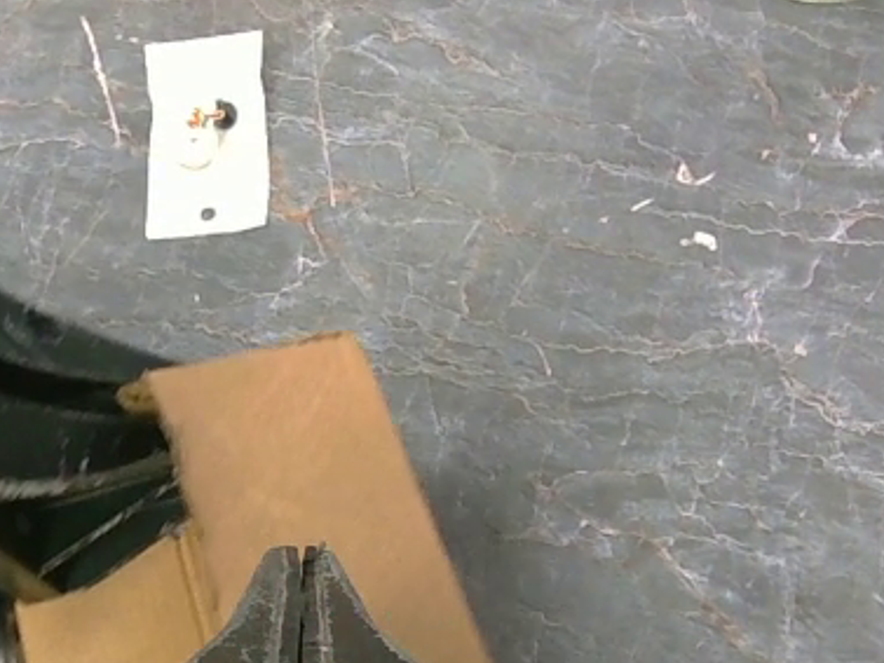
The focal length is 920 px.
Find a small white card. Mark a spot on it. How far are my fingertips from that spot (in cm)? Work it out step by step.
Where the fingertips would meet: pixel (298, 575), depth ≈ 14.9 cm
Small white card: pixel (209, 139), depth ≈ 33.3 cm
Ahead = object depth − fingertip depth = 33.3 − 14.9 = 18.4 cm
Right of the fingertips ≈ -3.5 cm
Down from the fingertips ≈ -13.6 cm
Distance = √(ahead² + right² + down²) = √(18.4² + (-3.5)² + (-13.6)²) = 23.1 cm
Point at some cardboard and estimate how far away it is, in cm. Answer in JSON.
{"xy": [287, 448], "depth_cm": 19.0}
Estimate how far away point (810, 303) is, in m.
0.279
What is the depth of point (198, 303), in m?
0.316
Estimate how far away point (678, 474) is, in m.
0.269
